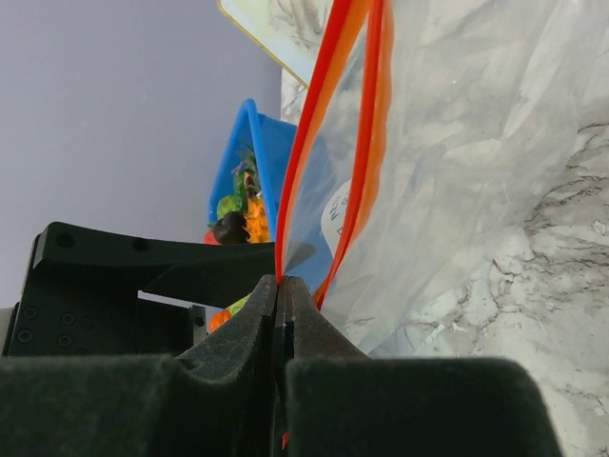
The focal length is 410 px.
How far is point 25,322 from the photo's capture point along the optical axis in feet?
0.55

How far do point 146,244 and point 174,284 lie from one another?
2.4cm

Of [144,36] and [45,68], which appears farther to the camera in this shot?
[144,36]

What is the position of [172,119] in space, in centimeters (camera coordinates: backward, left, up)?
(-78.3, 25.1, 20.7)

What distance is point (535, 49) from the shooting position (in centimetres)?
31.7

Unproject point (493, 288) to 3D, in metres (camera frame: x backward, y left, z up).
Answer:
(-0.354, -0.163, -0.052)

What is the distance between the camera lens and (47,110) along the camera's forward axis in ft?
2.29

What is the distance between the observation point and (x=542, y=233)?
0.32 m

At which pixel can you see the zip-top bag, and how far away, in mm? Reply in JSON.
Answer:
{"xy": [485, 143], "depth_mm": 347}

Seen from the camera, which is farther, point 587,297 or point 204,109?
point 204,109

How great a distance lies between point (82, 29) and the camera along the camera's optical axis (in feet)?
2.35

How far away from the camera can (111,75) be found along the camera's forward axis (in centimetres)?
73.7

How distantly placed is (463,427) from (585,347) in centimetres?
32.0

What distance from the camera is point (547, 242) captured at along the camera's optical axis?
311 mm

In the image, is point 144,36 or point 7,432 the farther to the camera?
point 144,36

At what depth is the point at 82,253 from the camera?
18.1cm

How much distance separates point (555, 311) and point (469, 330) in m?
0.09

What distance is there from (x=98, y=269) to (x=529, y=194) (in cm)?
30.8
